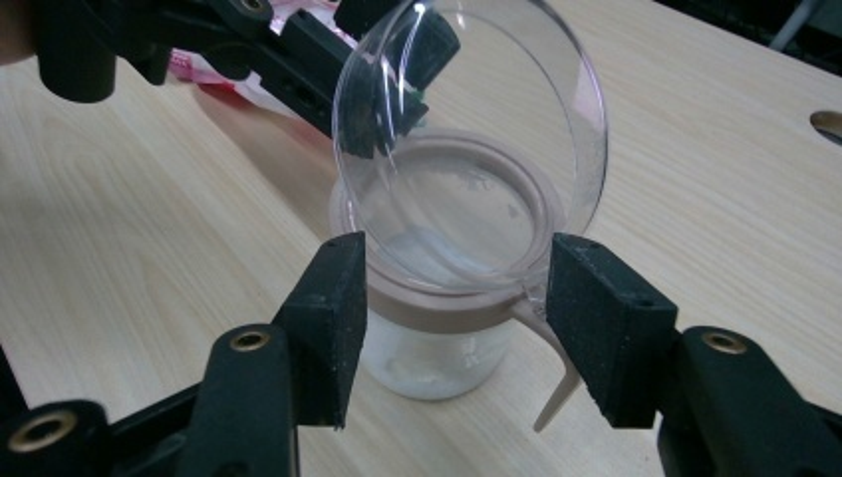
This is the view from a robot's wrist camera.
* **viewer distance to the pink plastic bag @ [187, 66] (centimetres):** 31.9
